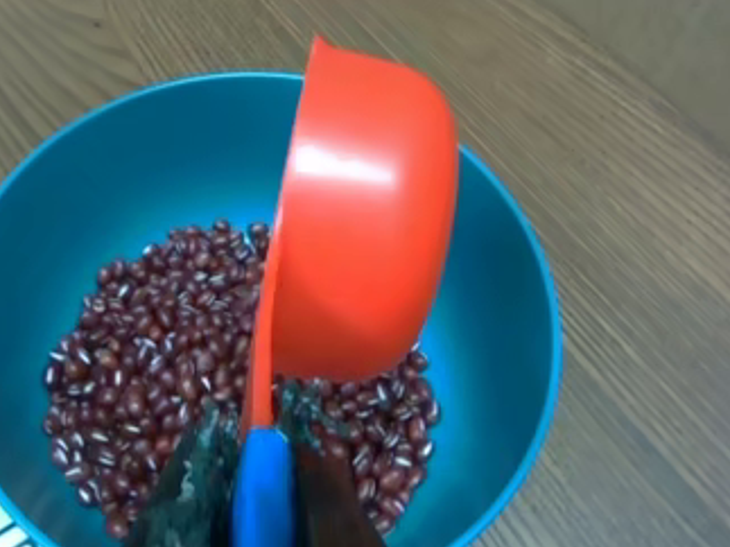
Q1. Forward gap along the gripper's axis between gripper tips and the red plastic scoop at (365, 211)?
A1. Approximately 2.9 centimetres.

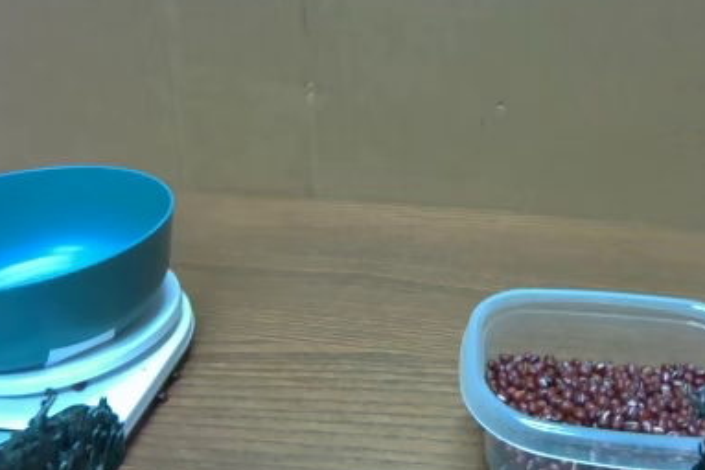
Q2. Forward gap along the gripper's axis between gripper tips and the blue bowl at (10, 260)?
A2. Approximately 28.0 centimetres.

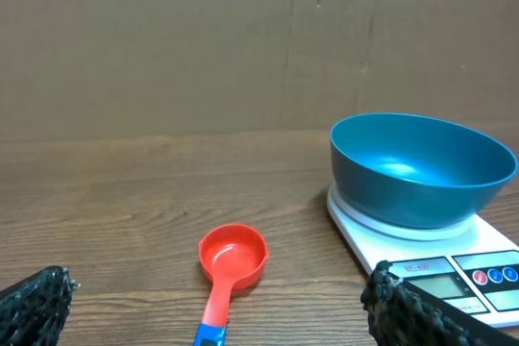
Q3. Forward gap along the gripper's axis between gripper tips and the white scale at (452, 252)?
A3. Approximately 16.3 centimetres.

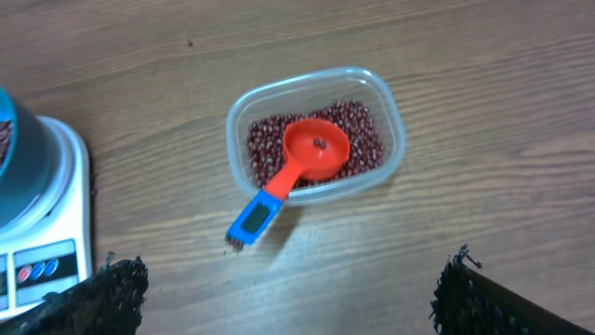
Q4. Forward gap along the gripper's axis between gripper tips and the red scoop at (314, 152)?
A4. Approximately 22.0 centimetres.

